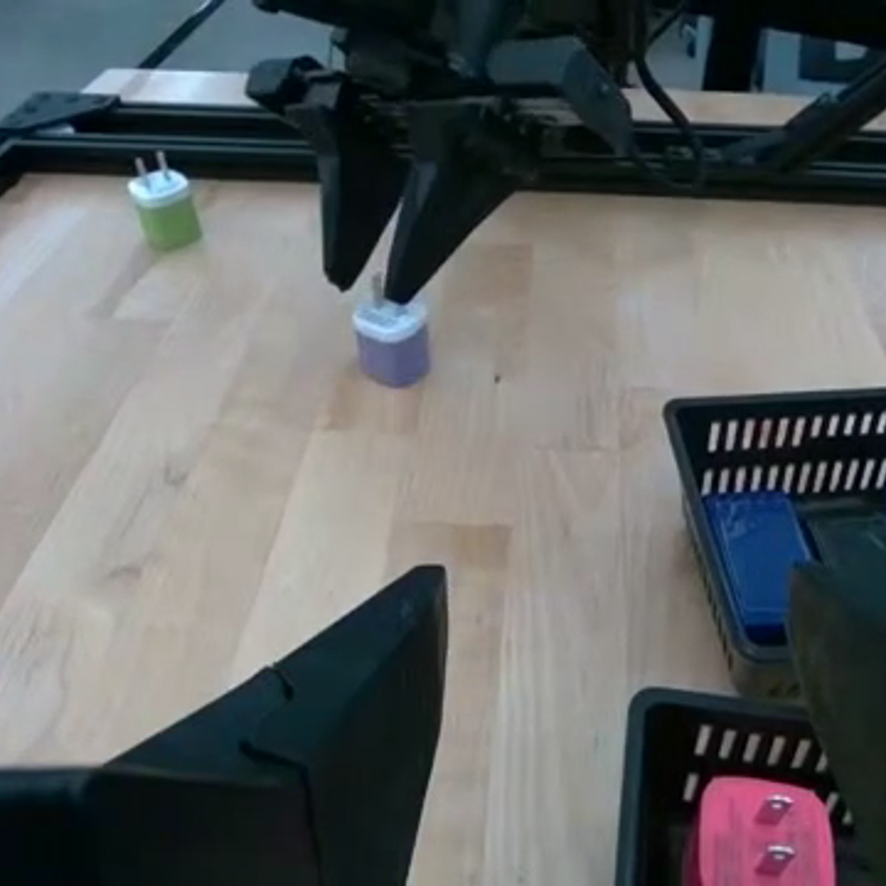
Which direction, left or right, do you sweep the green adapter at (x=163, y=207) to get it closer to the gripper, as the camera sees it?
Right.
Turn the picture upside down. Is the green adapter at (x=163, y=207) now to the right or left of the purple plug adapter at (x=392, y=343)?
Right.
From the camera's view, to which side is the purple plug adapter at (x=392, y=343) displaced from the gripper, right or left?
Left.
